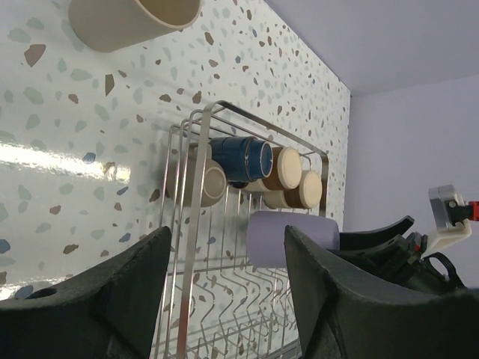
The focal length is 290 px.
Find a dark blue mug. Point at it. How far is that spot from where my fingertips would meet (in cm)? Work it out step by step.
Where the fingertips would meet: pixel (228, 230), depth ≈ 14.8 cm
Dark blue mug: pixel (245, 157), depth ≈ 38.2 cm
Ahead = object depth - fingertip depth = 38.2 - 14.8 = 23.4 cm
Right of the fingertips ≈ 0.9 cm
Down from the fingertips ≈ -5.6 cm
Total distance = √(ahead² + right² + down²) = √(23.4² + 0.9² + (-5.6)²) = 24.1 cm
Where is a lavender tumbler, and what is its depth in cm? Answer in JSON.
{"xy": [265, 233], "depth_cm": 36.8}
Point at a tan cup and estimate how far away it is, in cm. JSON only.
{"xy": [108, 25], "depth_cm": 26.9}
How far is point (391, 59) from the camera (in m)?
0.747
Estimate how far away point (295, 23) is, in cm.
64.4
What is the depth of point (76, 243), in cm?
31.3
